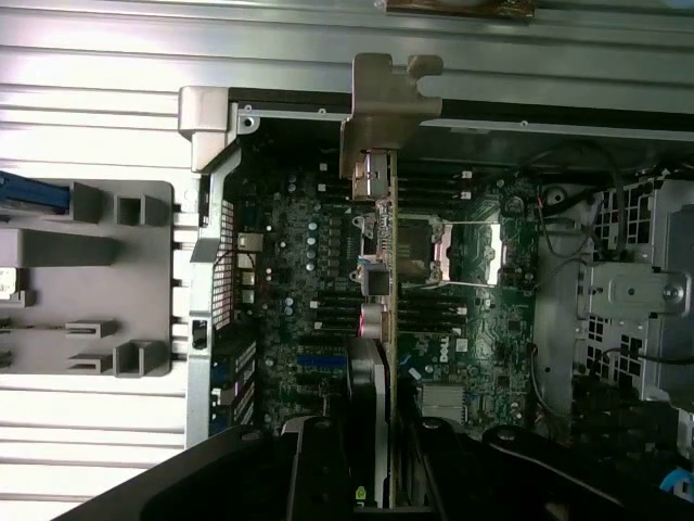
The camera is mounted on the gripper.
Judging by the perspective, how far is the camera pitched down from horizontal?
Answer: About 88 degrees.
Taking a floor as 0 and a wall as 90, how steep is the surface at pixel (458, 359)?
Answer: About 1 degree.
